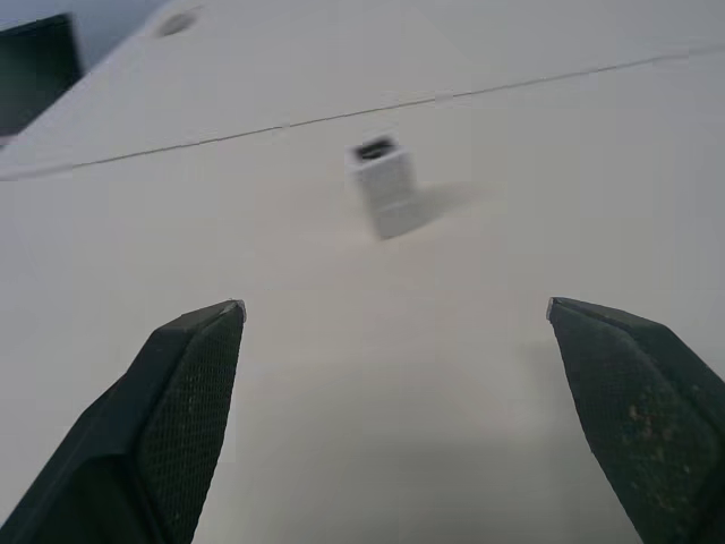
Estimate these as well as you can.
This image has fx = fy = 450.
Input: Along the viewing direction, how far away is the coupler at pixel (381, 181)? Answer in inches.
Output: 6.9 inches
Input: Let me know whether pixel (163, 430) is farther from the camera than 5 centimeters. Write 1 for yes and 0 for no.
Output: 1
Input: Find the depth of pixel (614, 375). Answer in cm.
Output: 7.6 centimeters
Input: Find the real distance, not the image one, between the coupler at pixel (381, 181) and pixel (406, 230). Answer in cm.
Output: 2.8 centimeters
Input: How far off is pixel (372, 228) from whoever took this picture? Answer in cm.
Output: 19.2 centimeters
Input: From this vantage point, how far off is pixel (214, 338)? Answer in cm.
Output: 8.2 centimeters
